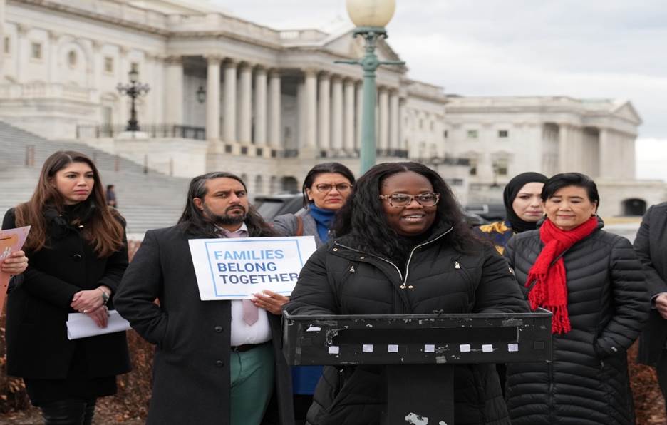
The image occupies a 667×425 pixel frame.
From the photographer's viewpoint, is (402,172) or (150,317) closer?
(402,172)

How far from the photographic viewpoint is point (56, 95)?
2090 inches

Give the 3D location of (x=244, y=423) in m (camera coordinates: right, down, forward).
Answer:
(-0.47, 1.12, 6.28)

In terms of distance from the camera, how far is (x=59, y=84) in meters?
53.1

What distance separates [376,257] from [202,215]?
6.37 feet

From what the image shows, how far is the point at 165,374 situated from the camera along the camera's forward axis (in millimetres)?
6168

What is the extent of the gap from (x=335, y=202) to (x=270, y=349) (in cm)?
154

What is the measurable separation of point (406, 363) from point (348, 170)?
12.0ft

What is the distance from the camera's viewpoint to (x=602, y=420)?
6.20m

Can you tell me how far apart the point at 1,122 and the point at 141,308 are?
46.1 metres

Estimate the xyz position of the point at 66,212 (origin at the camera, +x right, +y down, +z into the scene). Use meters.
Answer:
(-1.62, 0.00, 7.12)

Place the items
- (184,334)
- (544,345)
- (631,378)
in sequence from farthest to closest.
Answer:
(631,378)
(184,334)
(544,345)

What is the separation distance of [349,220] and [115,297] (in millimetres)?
1721

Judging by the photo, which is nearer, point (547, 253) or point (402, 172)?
point (402, 172)

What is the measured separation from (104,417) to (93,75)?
2597 inches

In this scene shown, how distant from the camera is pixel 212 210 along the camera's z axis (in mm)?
6383

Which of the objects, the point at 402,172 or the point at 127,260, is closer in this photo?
the point at 402,172

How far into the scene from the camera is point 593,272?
6434 millimetres

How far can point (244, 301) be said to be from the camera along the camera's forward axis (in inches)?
243

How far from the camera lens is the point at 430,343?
14.4 feet

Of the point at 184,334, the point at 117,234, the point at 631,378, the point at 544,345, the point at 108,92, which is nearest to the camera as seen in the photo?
the point at 544,345

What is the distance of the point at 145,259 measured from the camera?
6160mm

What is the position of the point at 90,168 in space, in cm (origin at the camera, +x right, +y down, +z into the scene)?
(-146, -26, 710)
